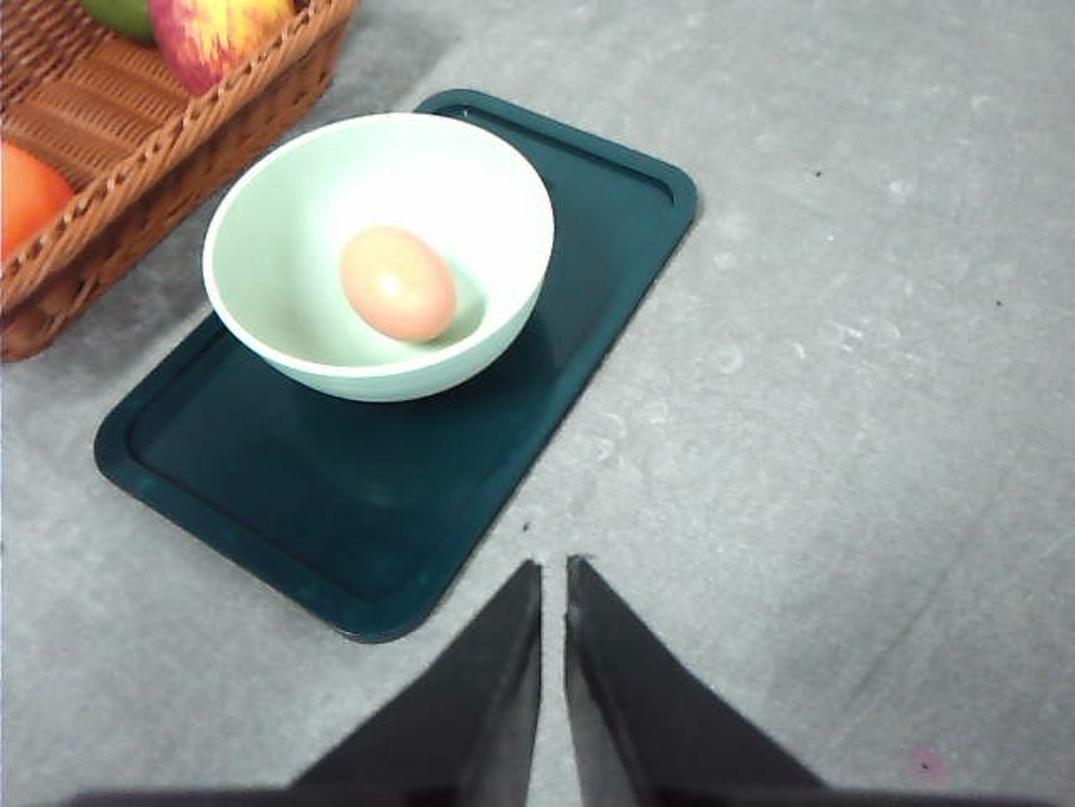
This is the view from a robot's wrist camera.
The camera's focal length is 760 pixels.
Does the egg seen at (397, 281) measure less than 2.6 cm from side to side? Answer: no
